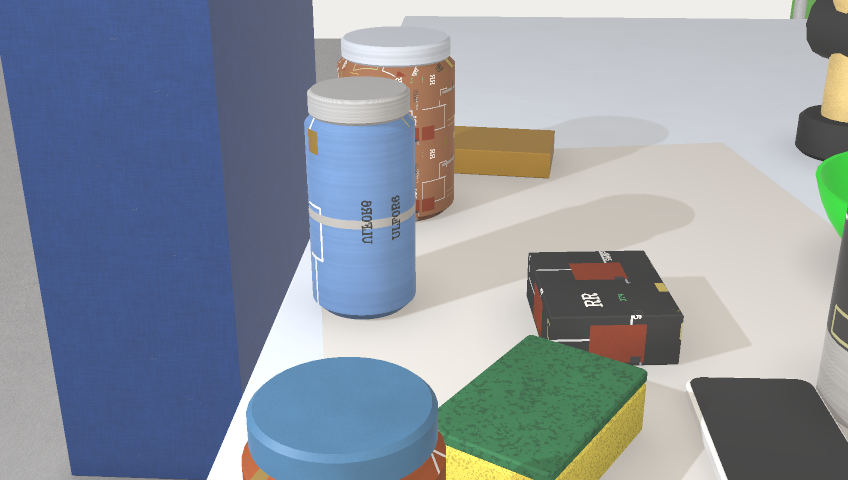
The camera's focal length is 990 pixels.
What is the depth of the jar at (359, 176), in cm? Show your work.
Physical span ≈ 14.7 cm
Edges: (359, 76), (361, 319)
Span in pixels = √((361 − 359)² + (319 − 76)²) = 243 px
Distance from the camera = focal length × physical span / span in pixels = 990 × 14.7 / 243 = 59.9 cm
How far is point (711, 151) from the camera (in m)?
0.92
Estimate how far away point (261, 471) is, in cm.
32.6
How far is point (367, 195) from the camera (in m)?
0.57
